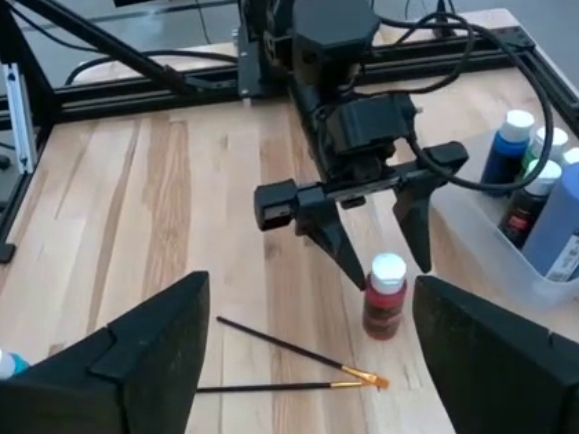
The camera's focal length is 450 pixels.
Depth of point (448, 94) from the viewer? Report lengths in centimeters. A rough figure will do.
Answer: approximately 65cm
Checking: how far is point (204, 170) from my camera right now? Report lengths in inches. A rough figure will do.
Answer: approximately 23in
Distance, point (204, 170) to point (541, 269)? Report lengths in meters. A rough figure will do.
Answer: approximately 0.40m
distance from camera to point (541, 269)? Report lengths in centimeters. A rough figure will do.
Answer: approximately 39cm
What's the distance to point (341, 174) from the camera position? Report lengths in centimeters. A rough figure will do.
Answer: approximately 37cm
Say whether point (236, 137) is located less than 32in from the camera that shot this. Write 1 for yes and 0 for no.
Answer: 1
